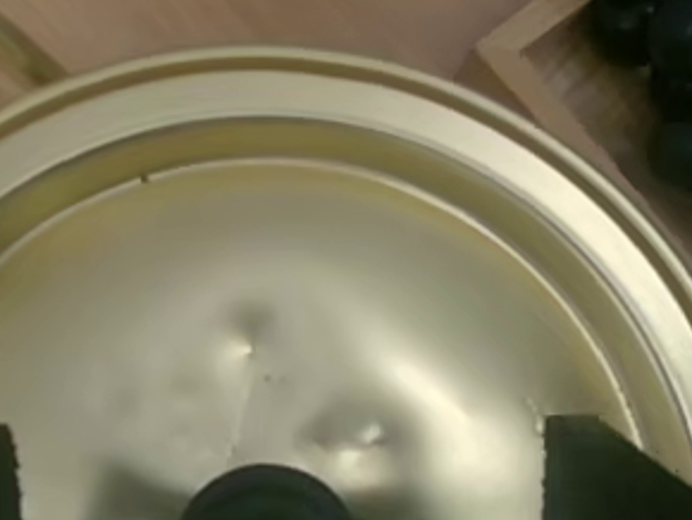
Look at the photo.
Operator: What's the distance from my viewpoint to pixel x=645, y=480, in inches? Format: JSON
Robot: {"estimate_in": 3.7}
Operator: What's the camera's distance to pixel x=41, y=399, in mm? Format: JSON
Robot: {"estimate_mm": 147}
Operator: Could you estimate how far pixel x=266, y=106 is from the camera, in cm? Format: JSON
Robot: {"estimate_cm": 15.6}
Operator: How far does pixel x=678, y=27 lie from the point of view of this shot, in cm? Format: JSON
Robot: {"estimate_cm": 19.9}
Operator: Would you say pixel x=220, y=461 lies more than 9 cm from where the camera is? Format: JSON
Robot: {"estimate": true}
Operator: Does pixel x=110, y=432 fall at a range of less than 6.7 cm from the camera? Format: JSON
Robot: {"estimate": false}
